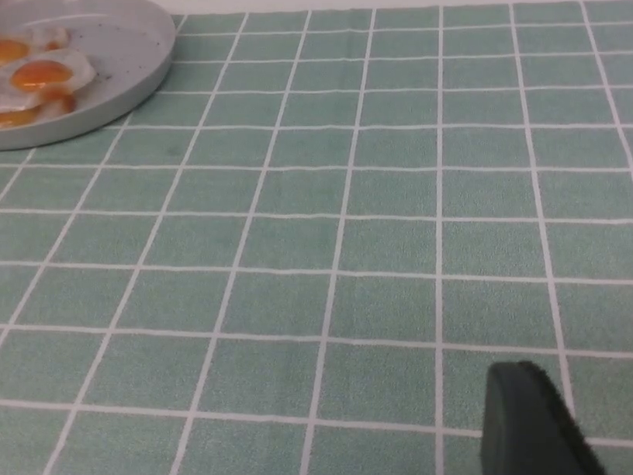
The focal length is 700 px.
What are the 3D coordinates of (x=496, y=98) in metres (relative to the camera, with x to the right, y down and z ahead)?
(0.108, -0.083, 0.424)

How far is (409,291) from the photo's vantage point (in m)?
0.314

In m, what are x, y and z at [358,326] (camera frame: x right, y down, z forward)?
(0.018, 0.038, 0.302)

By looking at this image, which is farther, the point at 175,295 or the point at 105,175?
the point at 105,175

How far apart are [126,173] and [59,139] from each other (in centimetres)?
6.0

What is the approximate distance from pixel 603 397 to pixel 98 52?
408 millimetres

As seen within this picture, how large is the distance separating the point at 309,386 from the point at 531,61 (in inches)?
11.02

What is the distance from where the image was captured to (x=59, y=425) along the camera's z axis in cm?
27.8

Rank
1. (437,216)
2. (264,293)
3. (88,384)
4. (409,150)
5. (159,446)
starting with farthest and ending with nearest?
(409,150), (437,216), (264,293), (88,384), (159,446)

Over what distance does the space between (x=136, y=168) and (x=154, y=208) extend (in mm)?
42

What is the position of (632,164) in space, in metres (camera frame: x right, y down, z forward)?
(0.163, -0.038, 0.367)

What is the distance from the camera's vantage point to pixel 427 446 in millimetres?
257

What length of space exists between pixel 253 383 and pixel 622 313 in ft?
0.511

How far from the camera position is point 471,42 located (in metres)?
0.476

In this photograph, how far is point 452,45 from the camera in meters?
0.477

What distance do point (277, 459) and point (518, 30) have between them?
351mm

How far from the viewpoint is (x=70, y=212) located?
0.379m

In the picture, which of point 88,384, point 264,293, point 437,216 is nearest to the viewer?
point 88,384

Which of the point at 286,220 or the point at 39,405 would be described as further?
the point at 286,220

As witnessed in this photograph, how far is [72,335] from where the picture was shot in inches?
12.32

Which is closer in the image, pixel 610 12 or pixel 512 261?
pixel 512 261

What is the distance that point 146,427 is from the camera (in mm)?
274

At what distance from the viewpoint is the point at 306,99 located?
443 mm
